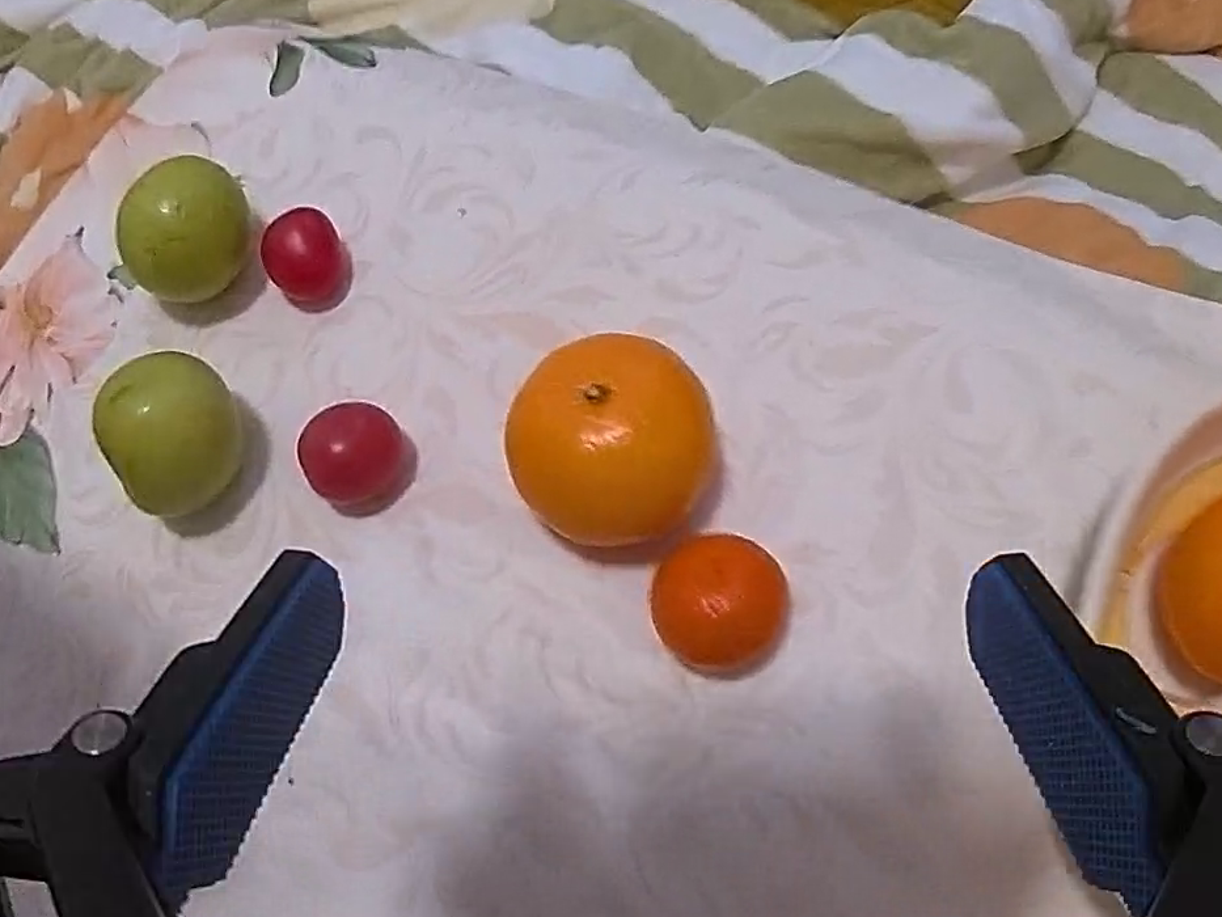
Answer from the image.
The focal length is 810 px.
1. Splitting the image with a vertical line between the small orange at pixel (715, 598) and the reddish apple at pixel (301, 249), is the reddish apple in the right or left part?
left
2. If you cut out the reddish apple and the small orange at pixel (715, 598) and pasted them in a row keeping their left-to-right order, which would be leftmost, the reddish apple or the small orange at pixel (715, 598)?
the reddish apple
